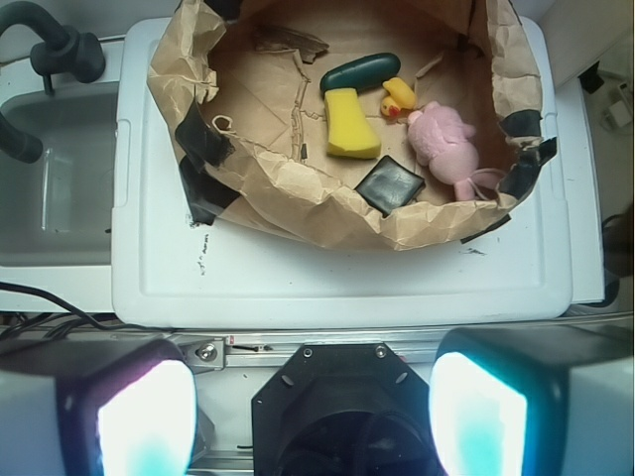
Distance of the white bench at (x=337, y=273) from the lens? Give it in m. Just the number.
0.274
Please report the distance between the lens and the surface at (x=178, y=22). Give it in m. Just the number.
0.203
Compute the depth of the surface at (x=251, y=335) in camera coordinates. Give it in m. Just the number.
0.272
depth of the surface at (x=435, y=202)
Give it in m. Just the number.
0.280
